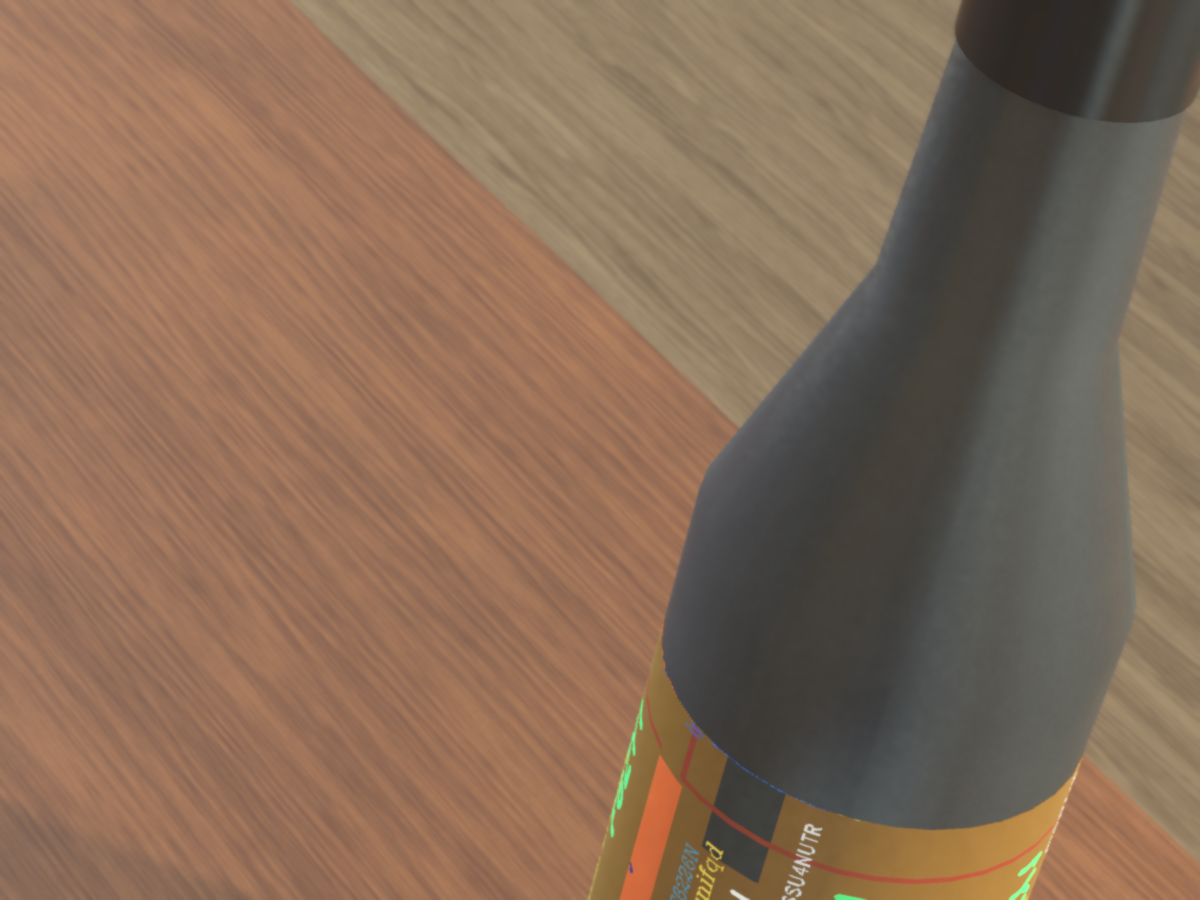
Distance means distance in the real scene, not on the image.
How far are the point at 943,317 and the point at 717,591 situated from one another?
5.0 cm

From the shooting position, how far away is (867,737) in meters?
0.405

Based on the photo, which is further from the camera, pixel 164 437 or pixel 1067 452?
pixel 164 437

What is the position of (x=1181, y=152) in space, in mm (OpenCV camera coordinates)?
(405, -207, 2221)

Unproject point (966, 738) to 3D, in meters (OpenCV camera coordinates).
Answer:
(0.047, 0.037, 0.405)

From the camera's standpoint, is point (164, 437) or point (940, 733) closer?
point (940, 733)

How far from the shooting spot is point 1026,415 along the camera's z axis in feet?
1.278

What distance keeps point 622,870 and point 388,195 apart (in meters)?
0.306

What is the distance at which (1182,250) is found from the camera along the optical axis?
83.23 inches

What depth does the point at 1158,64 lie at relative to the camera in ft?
1.194

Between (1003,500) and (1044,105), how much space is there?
0.053m

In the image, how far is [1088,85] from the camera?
0.364 m

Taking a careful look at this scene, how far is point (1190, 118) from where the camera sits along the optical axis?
7.425 ft

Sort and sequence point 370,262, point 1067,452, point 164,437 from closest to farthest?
point 1067,452, point 164,437, point 370,262

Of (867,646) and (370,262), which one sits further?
(370,262)

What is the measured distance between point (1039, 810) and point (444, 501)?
236mm

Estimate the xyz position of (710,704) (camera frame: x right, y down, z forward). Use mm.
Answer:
(14, 33, 418)

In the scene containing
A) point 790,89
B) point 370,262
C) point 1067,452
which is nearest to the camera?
point 1067,452

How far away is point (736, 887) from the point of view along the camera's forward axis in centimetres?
42.6

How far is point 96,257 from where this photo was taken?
68.3 cm

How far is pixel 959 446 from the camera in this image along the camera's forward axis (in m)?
0.390

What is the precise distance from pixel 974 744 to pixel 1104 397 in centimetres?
4.7
